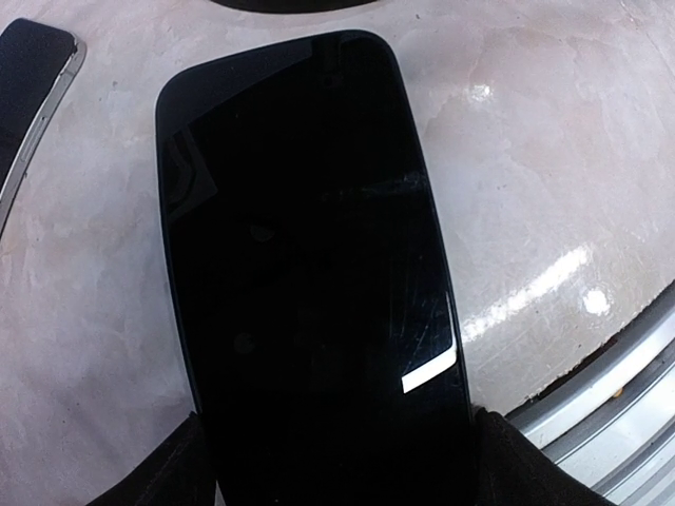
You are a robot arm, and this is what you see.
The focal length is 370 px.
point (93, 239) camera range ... 0.102 meters
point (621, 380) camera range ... 0.091 meters
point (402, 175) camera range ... 0.092 meters
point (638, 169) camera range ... 0.094 meters
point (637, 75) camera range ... 0.095 meters
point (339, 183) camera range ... 0.092 meters
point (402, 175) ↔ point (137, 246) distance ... 0.079 meters
